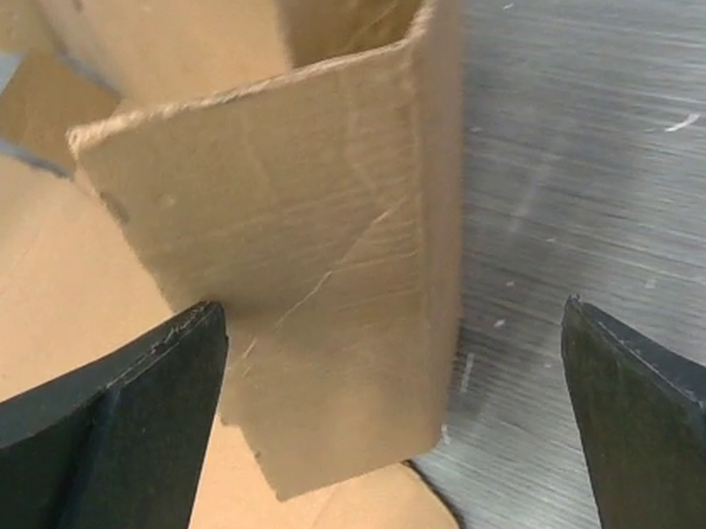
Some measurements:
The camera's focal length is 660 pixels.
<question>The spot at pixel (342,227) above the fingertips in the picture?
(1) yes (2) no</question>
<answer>1</answer>
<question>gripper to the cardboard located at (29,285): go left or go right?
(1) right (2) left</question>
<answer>2</answer>
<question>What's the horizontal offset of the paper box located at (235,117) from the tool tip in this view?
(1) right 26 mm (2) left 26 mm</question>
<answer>2</answer>
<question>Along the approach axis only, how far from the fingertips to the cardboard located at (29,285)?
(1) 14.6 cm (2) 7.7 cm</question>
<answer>1</answer>
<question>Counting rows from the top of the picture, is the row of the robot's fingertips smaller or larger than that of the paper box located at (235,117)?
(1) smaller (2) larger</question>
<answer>2</answer>
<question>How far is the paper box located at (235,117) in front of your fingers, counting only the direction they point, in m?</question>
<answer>0.008 m</answer>
